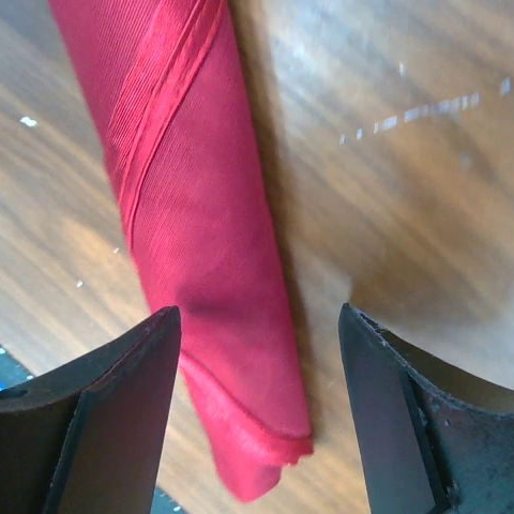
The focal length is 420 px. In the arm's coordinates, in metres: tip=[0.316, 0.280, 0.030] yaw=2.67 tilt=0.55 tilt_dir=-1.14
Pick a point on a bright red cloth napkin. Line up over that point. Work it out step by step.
Bright red cloth napkin: at (157, 61)
Going straight down, the gripper lands at: (259, 312)
Error right in the image ≈ -0.027 m
Error up in the image ≈ 0.081 m
Image right, in the arm's axes = (cos(yaw), sin(yaw)) = (cos(2.67), sin(2.67)) = (-0.891, 0.454)
Image up, in the arm's axes = (-sin(yaw), cos(yaw)) = (-0.454, -0.891)
Move = error right * image right + error up * image up = -0.027 * (-0.891, 0.454) + 0.081 * (-0.454, -0.891) = (-0.013, -0.084) m
Goal = tip + move = (0.316, 0.280) + (-0.013, -0.084) = (0.303, 0.196) m
Distance to move = sqrt((-0.013)^2 + (-0.084)^2) = 0.085 m
Already lined up (within 0.02 m)? 0.085 >= 0.02, so no
